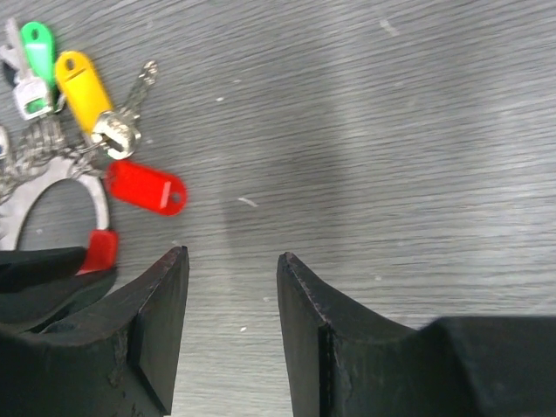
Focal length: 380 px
(1) Which direction, as seen by the camera, would carry the red tag at x=141, y=185 toward the green tag at x=36, y=34 rather than away from it: right or left?
Solution: Left.
(2) If the photo is cropped starting at the upper edge, would the tiny yellow-headed key at x=78, y=78 be removed before the red tag at x=141, y=185?
Solution: Yes.
(3) If you covered the half of the photo that doesn't show the tiny yellow-headed key at x=78, y=78, which half would stay visible, left or right?
Solution: Left.
(4) To get the green tag at x=36, y=34 closer to the gripper, should someone slide it right or left in the camera image?
Solution: Right.
(5) To centre the tiny yellow-headed key at x=78, y=78 in the photo, should the tiny yellow-headed key at x=78, y=78 be slid right or left, as seen from the camera?
Solution: Right.
(6) Which side of the image centre has room free of the red tag at x=141, y=185, left or right?
Solution: Right.
